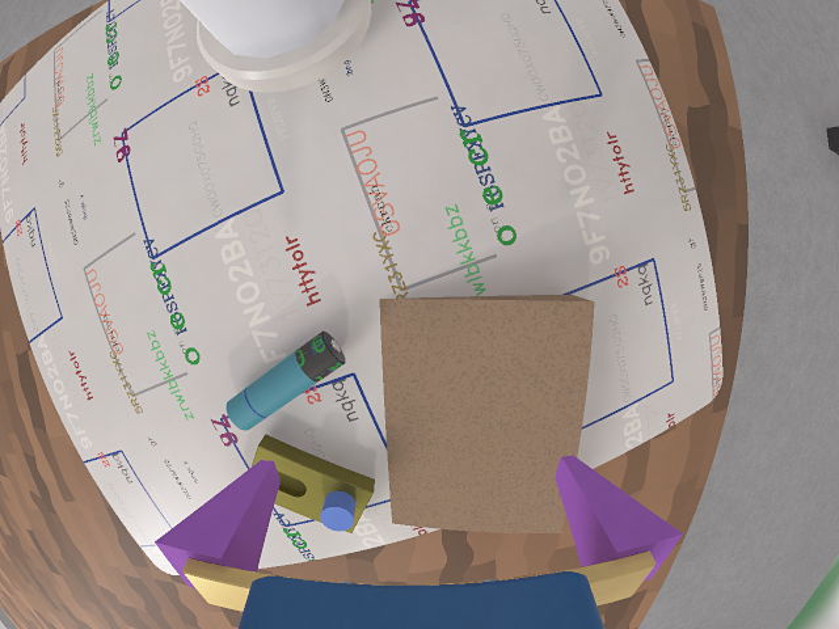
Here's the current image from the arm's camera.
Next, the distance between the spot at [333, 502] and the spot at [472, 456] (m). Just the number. 0.075
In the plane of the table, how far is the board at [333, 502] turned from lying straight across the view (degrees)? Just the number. 25
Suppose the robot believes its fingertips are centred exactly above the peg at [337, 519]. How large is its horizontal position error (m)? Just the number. 0.063
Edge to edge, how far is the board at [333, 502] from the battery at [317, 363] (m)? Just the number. 0.009
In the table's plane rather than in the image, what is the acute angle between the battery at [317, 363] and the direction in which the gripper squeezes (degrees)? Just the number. 34
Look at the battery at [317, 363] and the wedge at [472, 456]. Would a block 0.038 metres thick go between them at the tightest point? No
